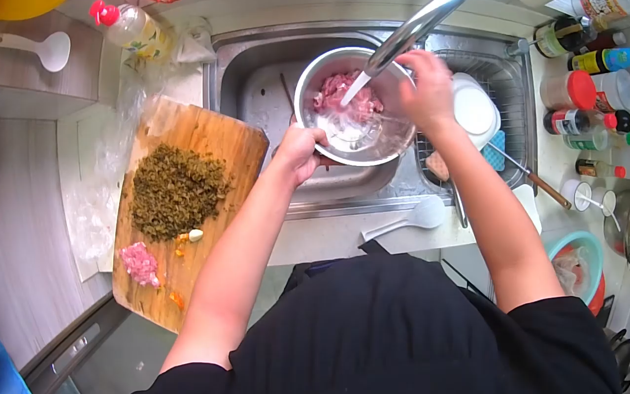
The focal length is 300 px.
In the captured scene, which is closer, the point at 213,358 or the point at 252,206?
the point at 213,358

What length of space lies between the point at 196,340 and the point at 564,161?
3.005ft

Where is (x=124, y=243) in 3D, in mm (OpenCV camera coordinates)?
(-477, 106, 634)

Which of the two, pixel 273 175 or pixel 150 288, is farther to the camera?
pixel 150 288

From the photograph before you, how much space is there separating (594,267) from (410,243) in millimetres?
575

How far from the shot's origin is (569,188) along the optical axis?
0.586 metres

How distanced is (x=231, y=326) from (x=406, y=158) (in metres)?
0.495

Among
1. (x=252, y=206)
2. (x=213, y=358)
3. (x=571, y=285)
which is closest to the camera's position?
(x=213, y=358)

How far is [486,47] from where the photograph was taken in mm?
601

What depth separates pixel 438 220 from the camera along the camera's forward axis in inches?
25.20

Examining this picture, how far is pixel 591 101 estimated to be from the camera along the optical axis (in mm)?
473

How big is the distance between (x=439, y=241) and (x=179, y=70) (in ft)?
2.335

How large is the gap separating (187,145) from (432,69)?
1.590 feet

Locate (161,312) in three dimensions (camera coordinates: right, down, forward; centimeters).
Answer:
(-40.2, 28.1, 65.6)

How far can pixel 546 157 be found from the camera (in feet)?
2.018

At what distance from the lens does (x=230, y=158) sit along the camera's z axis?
588mm

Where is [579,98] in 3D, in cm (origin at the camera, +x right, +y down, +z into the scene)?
(59.1, -24.1, 46.6)

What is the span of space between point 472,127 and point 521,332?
0.567 meters

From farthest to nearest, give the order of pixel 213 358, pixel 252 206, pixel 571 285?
pixel 571 285 > pixel 252 206 > pixel 213 358

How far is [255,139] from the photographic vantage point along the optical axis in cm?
58.4

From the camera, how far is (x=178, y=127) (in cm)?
58.3

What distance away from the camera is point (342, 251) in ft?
2.104
